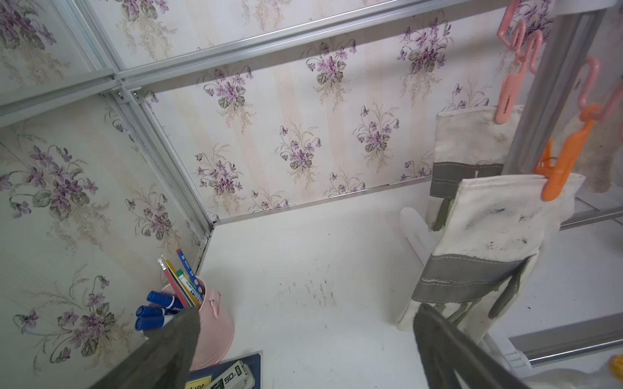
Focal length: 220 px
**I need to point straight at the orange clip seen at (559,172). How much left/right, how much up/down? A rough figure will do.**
Right: 22 centimetres / up: 2 centimetres.

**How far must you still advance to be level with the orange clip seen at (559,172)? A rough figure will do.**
11 centimetres.

